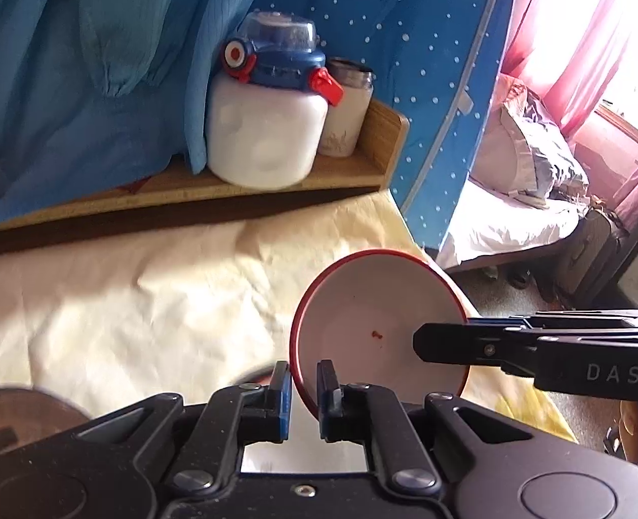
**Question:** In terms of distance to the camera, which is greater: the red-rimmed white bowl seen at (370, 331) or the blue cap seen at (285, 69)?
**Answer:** blue cap

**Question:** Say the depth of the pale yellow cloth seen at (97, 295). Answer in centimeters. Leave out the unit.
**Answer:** 28

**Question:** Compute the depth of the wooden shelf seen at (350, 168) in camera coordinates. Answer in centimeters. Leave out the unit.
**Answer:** 43

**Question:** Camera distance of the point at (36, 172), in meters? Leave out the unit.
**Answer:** 0.27

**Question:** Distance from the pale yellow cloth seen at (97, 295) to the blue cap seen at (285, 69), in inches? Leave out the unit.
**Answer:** 10

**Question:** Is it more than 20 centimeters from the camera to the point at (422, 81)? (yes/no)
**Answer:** yes

